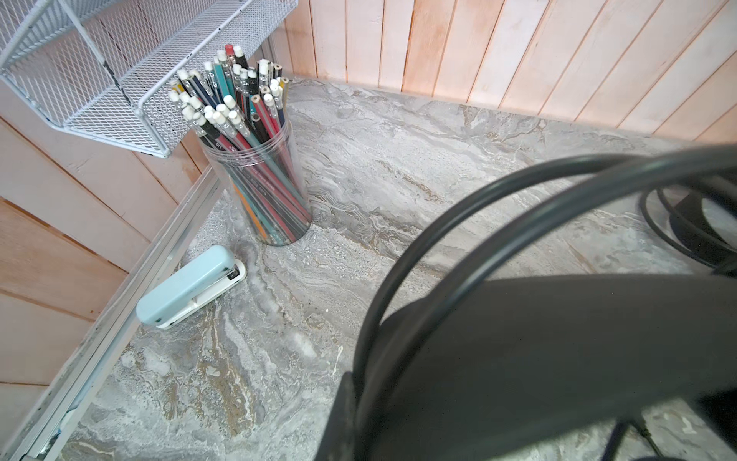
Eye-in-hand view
Quick check: width of the stapler?
a. 3.2cm b. 4.8cm c. 2.2cm
b

Measure the stapler at (211, 274) to the pencil cup at (262, 171), straight line.
a. 12.0cm b. 21.3cm
a

